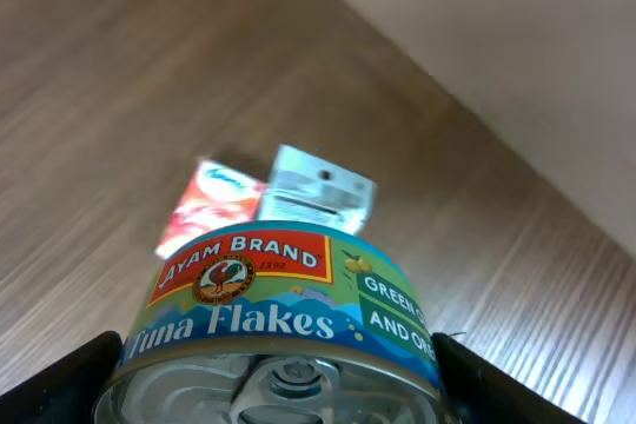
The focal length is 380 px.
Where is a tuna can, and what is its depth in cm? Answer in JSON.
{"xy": [279, 337], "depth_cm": 6.6}
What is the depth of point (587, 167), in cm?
31.8
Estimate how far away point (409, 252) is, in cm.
31.3
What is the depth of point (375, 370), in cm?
6.7
